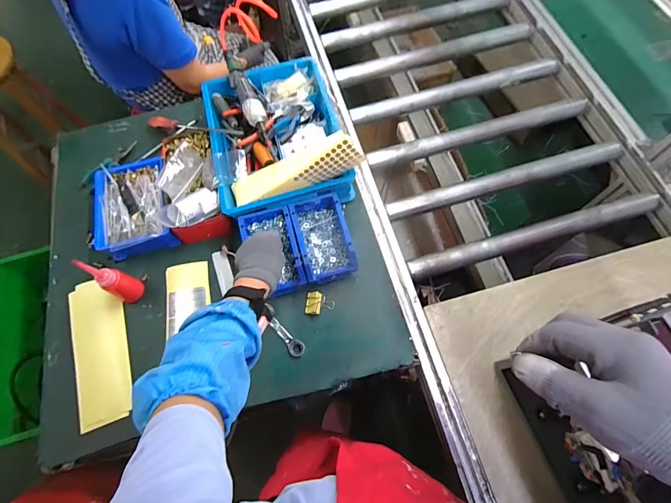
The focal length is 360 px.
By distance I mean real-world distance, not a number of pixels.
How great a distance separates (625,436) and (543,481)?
51.1cm

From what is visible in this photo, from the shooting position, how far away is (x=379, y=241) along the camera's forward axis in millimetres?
769

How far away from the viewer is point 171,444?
29.9 centimetres

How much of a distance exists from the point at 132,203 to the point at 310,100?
1.504 feet

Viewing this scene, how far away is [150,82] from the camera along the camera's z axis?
3.339 feet

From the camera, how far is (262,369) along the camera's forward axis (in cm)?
63.2

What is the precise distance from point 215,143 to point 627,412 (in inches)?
30.57

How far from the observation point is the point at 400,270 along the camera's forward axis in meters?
0.740

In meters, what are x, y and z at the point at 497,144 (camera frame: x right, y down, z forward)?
(0.792, -0.523, 1.736)

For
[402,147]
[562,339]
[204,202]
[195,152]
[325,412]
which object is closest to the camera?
[562,339]

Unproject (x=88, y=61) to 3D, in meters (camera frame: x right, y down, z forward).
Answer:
(-0.628, -0.483, 0.903)

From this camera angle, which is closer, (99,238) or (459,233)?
(99,238)

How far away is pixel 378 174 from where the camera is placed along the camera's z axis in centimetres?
122.5

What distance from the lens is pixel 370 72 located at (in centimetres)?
103.2

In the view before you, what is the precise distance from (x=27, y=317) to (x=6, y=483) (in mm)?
669

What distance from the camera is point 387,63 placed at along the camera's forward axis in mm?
1038

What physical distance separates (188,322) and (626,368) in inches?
17.73

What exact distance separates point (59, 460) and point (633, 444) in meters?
0.788

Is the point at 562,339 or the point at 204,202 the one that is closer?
the point at 562,339

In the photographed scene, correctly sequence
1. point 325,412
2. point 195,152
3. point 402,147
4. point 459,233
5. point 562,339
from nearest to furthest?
point 562,339 < point 195,152 < point 402,147 < point 459,233 < point 325,412

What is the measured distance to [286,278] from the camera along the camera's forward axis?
0.703 metres

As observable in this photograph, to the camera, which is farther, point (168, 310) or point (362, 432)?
point (362, 432)

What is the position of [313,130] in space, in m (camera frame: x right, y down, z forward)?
(-0.049, -0.275, 0.802)
